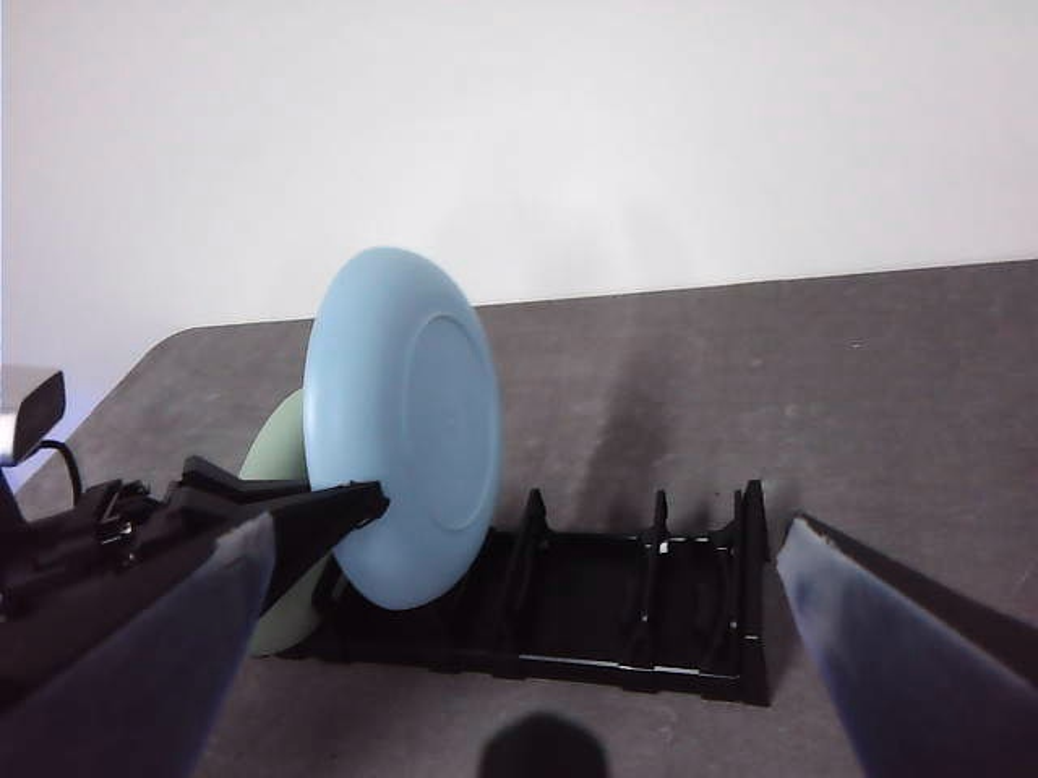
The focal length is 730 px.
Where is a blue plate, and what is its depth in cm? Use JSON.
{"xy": [407, 425], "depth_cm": 38.8}
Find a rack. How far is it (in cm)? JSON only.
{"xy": [649, 623], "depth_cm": 47.2}
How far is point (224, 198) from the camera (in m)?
0.899
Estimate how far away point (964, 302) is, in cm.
68.1
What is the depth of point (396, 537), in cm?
37.7
